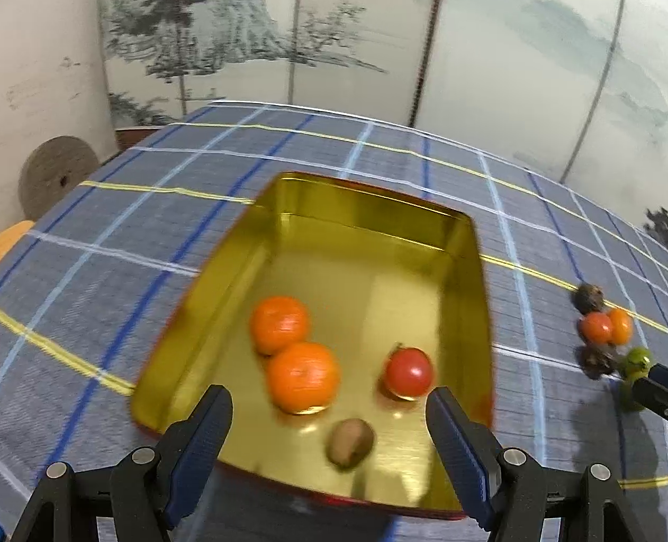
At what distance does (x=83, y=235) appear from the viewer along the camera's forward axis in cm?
26.9

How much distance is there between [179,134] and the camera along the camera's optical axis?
1.511 ft

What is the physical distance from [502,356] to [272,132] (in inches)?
17.18

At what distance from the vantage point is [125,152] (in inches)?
16.23

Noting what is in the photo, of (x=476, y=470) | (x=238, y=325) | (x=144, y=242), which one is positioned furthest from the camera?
(x=144, y=242)

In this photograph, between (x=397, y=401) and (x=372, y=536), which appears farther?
(x=397, y=401)

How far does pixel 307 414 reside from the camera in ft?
0.539

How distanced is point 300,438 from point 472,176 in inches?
17.02

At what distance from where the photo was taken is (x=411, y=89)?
0.797 m

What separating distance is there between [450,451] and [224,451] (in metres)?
0.130

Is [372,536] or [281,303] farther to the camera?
[281,303]

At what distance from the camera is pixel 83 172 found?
3.805 ft

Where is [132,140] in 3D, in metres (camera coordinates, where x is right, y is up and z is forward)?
(-1.023, 0.703, 1.349)

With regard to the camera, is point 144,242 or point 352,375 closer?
point 352,375

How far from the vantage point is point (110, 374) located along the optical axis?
0.174 meters

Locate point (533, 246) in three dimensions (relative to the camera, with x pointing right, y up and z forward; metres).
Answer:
(0.239, 0.035, 0.338)

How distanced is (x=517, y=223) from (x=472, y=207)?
66mm

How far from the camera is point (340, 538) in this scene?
12.6 cm

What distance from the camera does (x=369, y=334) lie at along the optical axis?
22.4cm

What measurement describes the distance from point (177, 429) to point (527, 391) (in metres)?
0.233

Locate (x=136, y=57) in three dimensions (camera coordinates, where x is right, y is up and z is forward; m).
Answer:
(-0.855, 0.984, 1.017)

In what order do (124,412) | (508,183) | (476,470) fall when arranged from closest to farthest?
1. (476,470)
2. (124,412)
3. (508,183)

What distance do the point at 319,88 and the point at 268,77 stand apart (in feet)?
0.738
